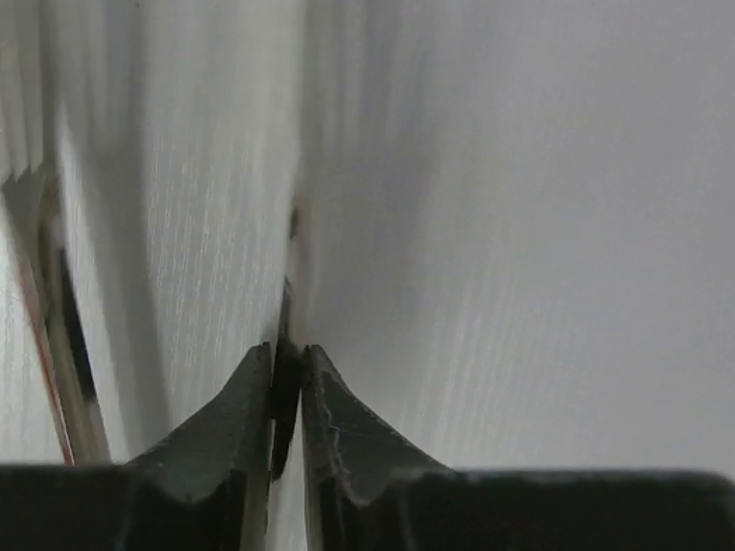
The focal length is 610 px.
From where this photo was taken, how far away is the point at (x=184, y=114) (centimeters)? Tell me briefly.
Roughly 13.3 cm.
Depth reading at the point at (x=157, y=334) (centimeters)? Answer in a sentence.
The camera is 14.6 cm from the point at (x=157, y=334).
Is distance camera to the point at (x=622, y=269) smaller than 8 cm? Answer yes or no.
no
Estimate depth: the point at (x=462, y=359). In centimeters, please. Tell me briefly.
16.2 cm.
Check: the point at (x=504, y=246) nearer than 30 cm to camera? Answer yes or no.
yes
